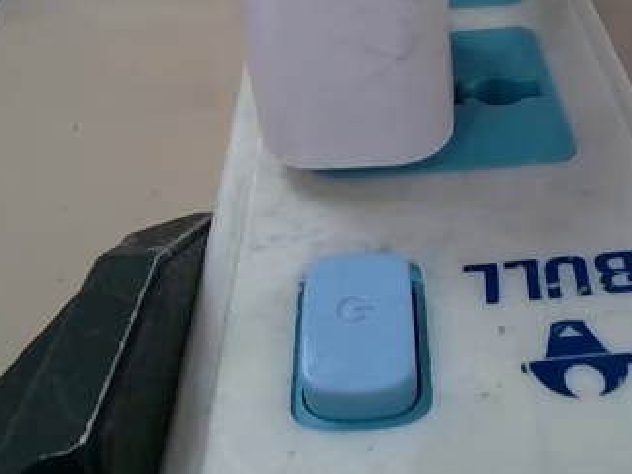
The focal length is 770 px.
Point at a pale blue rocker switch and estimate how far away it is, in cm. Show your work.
Location: (359, 334)
Edge pixels: (357, 254), (357, 424)
Apparent span = 424 - 254 = 170 px
True span ≈ 1.7 cm
Distance = focal length * true span / apparent span = 770 * 1.7 / 170 = 7.7 cm
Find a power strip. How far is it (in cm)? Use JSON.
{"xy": [459, 289], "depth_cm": 7.8}
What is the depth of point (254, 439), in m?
0.066
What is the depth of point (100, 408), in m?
0.062
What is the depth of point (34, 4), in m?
0.210
